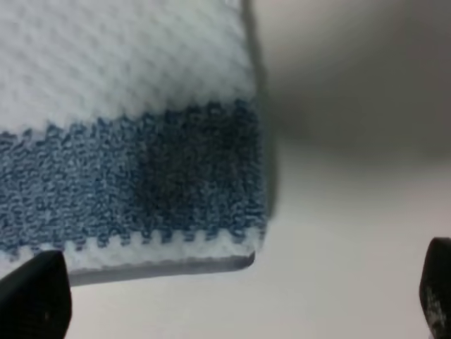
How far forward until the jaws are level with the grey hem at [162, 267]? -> about 0.028 meters
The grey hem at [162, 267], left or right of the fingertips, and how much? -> left 0.027 meters
